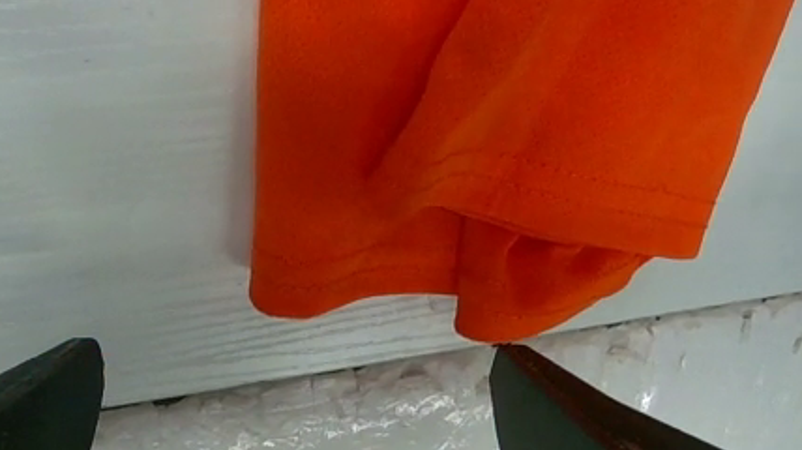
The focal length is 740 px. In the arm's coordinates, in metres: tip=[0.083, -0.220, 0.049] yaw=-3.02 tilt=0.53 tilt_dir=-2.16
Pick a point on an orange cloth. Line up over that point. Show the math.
Orange cloth: pixel (525, 10)
Spot straight below the gripper: (264, 309)
Error right in the picture ≈ 0.047 m
Error up in the picture ≈ 0.066 m
Picture right, in the arm's axes = (cos(yaw), sin(yaw)) = (cos(-3.02), sin(-3.02)) = (-0.993, -0.121)
Picture up, in the arm's axes = (-sin(yaw), cos(yaw)) = (0.121, -0.993)
Move = error right × picture right + error up × picture up = 0.047 × (-0.993, -0.121) + 0.066 × (0.121, -0.993) = (-0.039, -0.071) m
New position = tip + move = (0.083, -0.220) + (-0.039, -0.071) = (0.044, -0.291) m
Length of the move = √((-0.039)² + (-0.071)²) = 0.081 m
Already lined up (within 0.02 m)? 0.081 ≥ 0.02, so no
